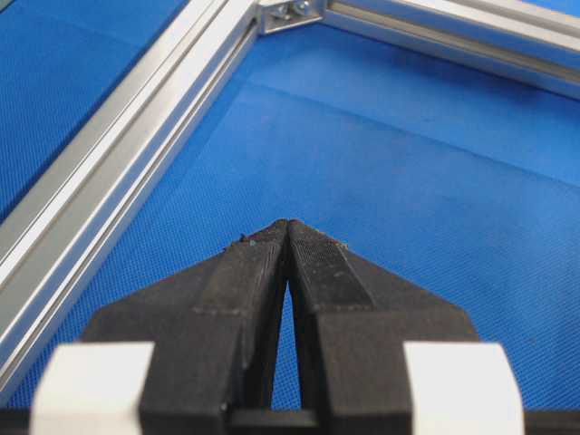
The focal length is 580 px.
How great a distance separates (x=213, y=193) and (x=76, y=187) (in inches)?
2.21

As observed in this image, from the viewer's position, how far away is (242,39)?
289mm

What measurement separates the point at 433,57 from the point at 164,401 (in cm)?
27.0

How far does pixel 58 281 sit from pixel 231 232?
0.223 feet

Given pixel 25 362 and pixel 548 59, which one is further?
pixel 548 59

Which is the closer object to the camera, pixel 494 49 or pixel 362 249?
pixel 362 249

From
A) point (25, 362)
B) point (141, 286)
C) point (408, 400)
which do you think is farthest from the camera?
point (141, 286)

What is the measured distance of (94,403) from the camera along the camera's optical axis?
2.46 inches

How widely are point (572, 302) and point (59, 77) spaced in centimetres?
24.6

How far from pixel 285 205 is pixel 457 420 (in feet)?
0.59

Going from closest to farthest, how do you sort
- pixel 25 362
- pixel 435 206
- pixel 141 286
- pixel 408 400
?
1. pixel 408 400
2. pixel 25 362
3. pixel 141 286
4. pixel 435 206

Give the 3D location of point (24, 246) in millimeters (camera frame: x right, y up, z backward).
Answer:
(-85, -11, -192)

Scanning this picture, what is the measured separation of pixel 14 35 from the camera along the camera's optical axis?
0.29 metres

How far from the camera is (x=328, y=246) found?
0.389ft

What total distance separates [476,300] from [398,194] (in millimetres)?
55

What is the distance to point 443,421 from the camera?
0.202 ft

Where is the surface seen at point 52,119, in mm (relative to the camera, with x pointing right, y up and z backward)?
(-104, 43, -262)

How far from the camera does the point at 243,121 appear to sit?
0.868ft

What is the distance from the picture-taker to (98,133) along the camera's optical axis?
0.22 metres

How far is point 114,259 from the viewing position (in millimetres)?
221

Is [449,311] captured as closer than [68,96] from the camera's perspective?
Yes

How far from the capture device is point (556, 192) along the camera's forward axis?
0.25m

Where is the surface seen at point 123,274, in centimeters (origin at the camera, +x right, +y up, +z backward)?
(-5.9, -2.3, -21.8)
